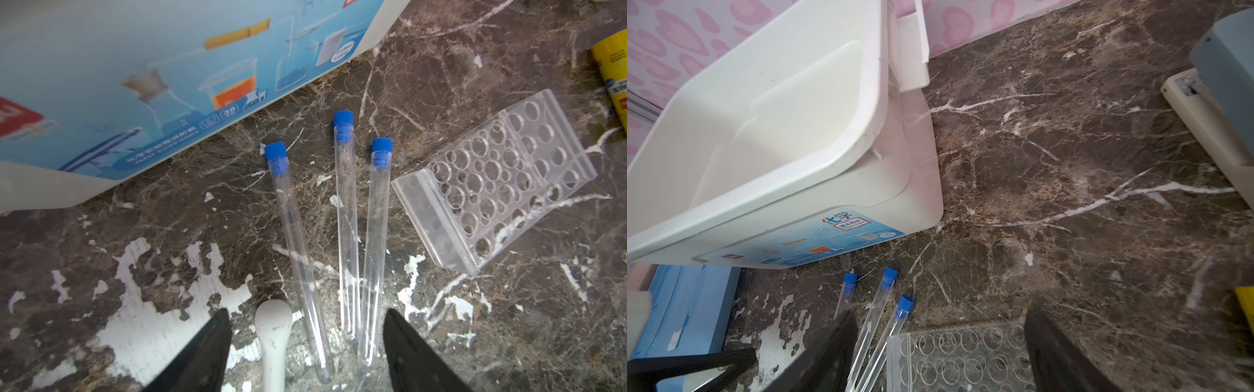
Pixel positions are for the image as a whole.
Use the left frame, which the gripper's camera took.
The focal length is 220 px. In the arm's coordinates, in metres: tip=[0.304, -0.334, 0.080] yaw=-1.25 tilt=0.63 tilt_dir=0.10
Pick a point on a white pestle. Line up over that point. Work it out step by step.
White pestle: pixel (273, 339)
Spot straight below the gripper: (288, 283)
Offset right in the picture ≈ -0.012 m
Offset up in the picture ≈ -0.027 m
Picture right, in the arm's axes = (cos(yaw), sin(yaw)) = (cos(-1.25), sin(-1.25)) = (0.315, -0.949)
Picture up, in the arm's axes = (-sin(yaw), cos(yaw)) = (0.949, 0.315)
Move = offset right × picture right + offset up × picture up = -0.012 × (0.315, -0.949) + (-0.027) × (0.949, 0.315) = (-0.029, 0.003) m
Goal = tip + move = (0.304, -0.334) + (-0.029, 0.003) = (0.275, -0.331) m
Distance to move = √((-0.029)² + 0.003²) = 0.029 m
Lined up already (within 0.02 m)? 0.029 ≥ 0.02, so no
